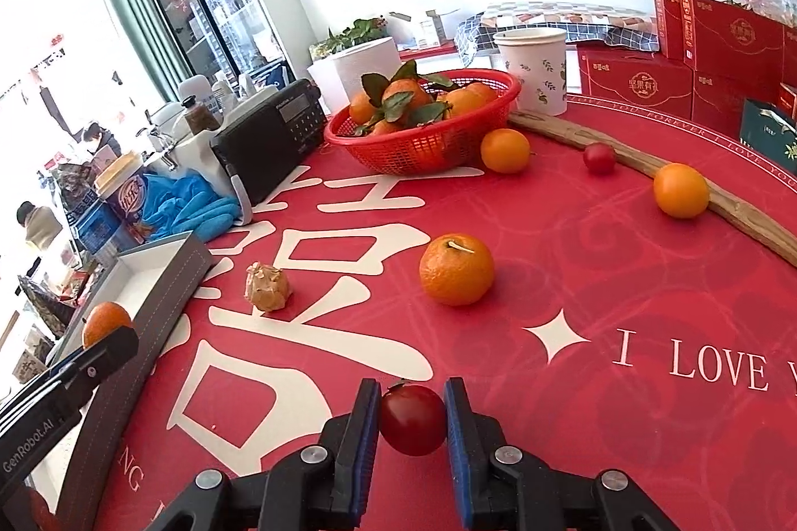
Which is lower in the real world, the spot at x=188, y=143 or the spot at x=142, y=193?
The spot at x=142, y=193
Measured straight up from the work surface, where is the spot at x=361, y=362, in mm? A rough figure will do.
~0 millimetres
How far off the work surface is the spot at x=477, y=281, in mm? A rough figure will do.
~18 millimetres
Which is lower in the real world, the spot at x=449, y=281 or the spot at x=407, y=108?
The spot at x=449, y=281
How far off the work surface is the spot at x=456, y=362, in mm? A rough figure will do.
~0 millimetres
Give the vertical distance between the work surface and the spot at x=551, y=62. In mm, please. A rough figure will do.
~56 millimetres
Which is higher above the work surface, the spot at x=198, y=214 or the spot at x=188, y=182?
The spot at x=188, y=182
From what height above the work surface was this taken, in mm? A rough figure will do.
~130 millimetres
